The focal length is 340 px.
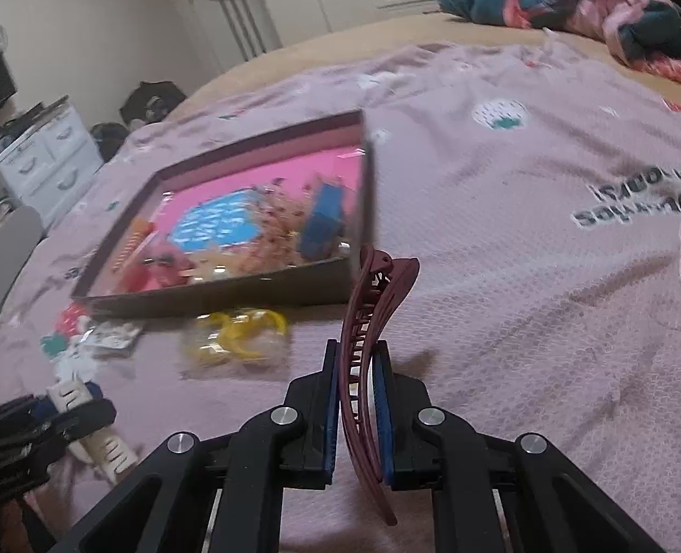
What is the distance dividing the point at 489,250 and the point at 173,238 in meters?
0.310

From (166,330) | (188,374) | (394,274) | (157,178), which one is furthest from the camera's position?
(157,178)

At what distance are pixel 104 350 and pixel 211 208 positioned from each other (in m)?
0.191

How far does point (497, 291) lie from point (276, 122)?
0.405 metres

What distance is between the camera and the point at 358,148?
34.6 centimetres

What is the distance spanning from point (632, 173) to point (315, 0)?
263.5 centimetres

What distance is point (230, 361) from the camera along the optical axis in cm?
20.0

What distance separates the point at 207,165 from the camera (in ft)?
1.303

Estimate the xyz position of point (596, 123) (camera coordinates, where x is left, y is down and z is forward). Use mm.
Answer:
(-257, -155, 237)

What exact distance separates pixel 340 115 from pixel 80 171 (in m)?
1.550

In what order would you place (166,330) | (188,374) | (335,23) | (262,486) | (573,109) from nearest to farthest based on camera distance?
(262,486) → (188,374) → (166,330) → (573,109) → (335,23)

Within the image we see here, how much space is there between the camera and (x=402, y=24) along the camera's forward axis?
1068 millimetres

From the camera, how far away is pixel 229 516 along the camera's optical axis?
45mm

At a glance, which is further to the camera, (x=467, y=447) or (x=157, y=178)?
(x=157, y=178)

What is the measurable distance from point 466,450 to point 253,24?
352.6 centimetres

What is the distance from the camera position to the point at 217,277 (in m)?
0.233

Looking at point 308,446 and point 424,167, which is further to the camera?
point 424,167

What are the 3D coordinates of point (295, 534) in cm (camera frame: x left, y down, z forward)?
(2.2, 11.8, 11.8)

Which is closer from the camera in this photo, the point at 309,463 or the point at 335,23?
the point at 309,463

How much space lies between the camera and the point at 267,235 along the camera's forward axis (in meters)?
0.244

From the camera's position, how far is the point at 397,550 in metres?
0.102

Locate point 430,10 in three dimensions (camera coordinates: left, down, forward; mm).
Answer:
(-648, -1999, 1856)

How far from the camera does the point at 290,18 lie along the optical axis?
198.8cm
